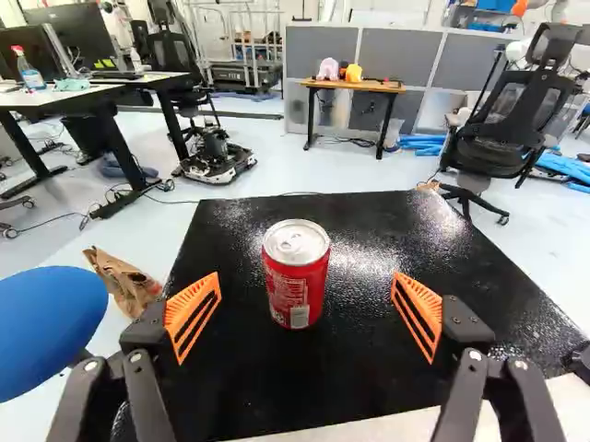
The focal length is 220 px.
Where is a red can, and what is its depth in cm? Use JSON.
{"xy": [296, 244], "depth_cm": 17.8}
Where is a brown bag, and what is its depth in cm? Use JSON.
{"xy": [134, 289], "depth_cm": 85.8}
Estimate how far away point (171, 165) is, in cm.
228.4
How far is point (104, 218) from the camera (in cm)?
160.1
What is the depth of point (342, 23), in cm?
223.1
